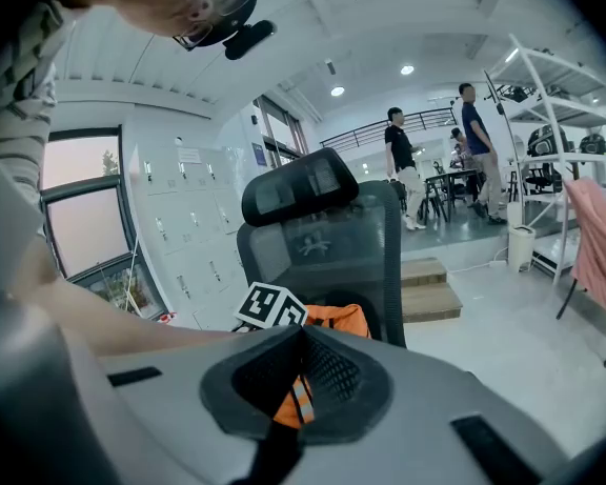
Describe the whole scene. A bright indoor room with white walls is seen through a wide-angle lens, with a black mesh office chair in the middle and an orange item by its seat. Pale lockers and a window are on the left, while people stand on a raised floor area in the background near tables and white shelving. Someone is leaning in close to the camera at the upper left.
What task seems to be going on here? Possibly handling an orange item at an office chair
Camera-to-surface at (166,185) range? The distance between the lens and the surface at (166,185) is 38.2 inches.
I need to know: is the bag seen at (339,322) over 30 inches from the camera? nope
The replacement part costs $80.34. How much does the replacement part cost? The replacement part costs $80.34.
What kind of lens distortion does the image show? Wide-angle fisheye distortion
